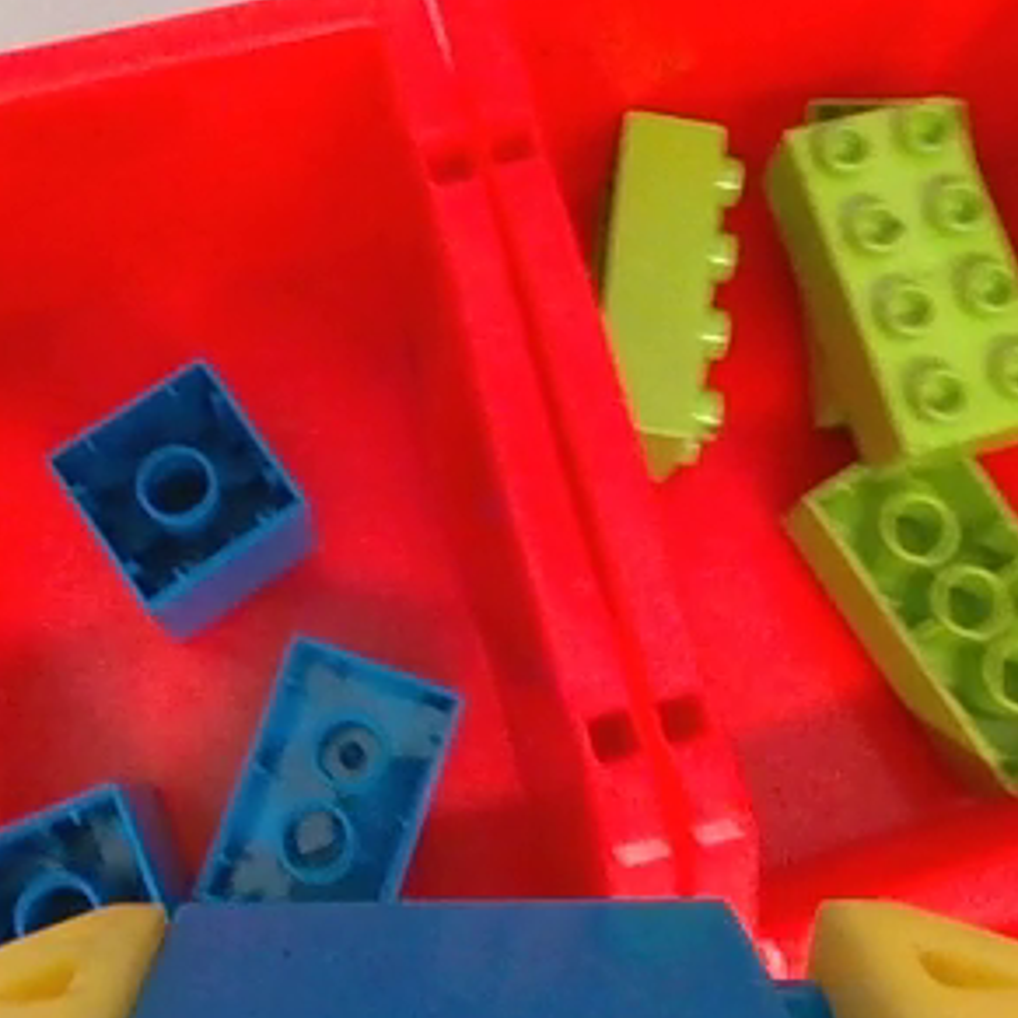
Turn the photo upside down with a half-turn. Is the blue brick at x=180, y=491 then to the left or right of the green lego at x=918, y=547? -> right
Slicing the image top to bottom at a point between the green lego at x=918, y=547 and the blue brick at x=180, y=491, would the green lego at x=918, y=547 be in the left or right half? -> right
